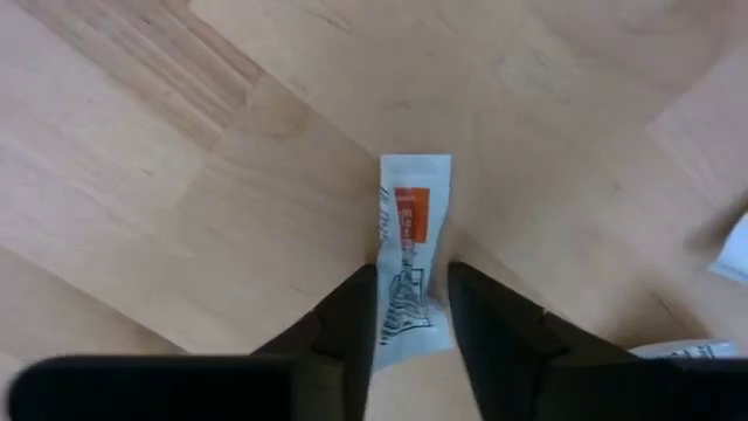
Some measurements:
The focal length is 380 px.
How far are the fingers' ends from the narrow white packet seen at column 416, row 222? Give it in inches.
0.8
